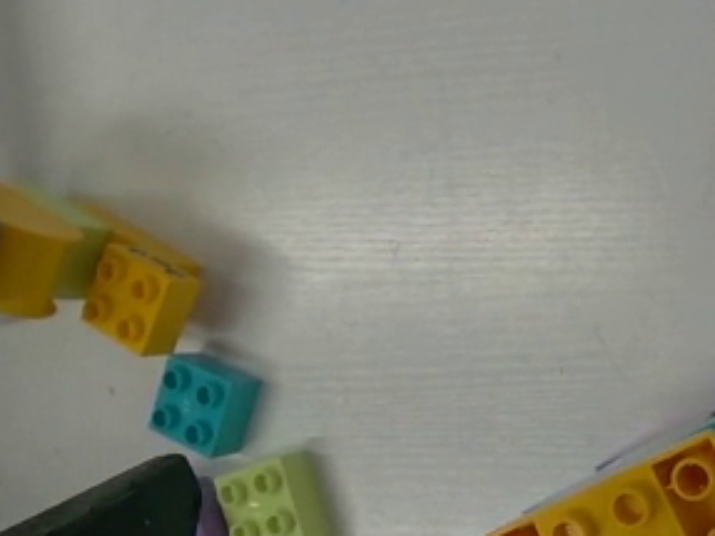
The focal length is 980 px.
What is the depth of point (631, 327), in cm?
33.3
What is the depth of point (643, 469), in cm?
21.9
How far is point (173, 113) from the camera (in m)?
0.390
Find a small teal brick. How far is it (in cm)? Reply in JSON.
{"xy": [208, 405], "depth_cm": 36.8}
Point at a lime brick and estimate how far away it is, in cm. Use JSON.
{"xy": [277, 517], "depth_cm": 36.1}
